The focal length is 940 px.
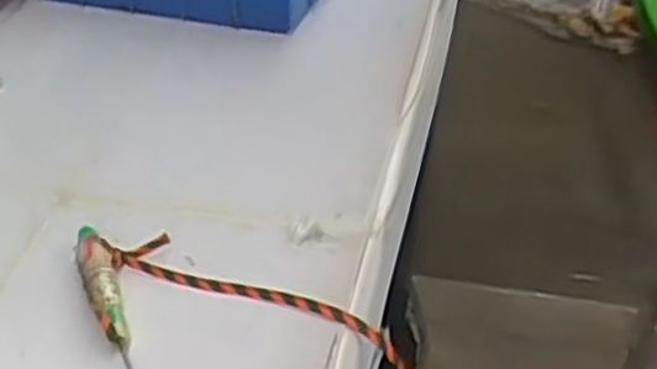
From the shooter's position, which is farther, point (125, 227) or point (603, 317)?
point (603, 317)

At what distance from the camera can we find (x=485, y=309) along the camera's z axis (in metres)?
0.93

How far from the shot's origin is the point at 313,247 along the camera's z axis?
429 mm

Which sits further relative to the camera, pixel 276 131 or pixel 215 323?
pixel 276 131

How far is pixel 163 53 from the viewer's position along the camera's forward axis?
0.56 m

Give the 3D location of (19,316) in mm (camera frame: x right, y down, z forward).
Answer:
(-132, 56, 399)

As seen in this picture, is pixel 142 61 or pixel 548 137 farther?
pixel 548 137

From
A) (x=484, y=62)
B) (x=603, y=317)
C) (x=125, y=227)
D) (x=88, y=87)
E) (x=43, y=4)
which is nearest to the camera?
(x=125, y=227)

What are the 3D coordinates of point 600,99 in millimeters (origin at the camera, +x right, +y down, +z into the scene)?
(210, -66, 730)

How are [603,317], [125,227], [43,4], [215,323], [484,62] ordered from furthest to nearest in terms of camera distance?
[603,317] > [484,62] > [43,4] > [125,227] > [215,323]

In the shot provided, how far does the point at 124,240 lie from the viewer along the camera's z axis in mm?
432

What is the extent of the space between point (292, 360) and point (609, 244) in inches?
21.83

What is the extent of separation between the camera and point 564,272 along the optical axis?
2.929 ft

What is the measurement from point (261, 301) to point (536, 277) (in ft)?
1.81

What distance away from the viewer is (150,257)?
0.42m

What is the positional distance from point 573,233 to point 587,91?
176 mm

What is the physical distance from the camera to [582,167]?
2.611ft

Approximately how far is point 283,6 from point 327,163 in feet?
0.32

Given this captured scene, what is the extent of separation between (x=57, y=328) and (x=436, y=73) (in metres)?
0.25

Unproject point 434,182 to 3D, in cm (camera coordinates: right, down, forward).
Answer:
(9.4, -0.2, 83.5)

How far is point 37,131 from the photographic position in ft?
1.70

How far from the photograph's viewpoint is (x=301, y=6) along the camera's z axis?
575mm

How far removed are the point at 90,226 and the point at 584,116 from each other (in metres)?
0.45
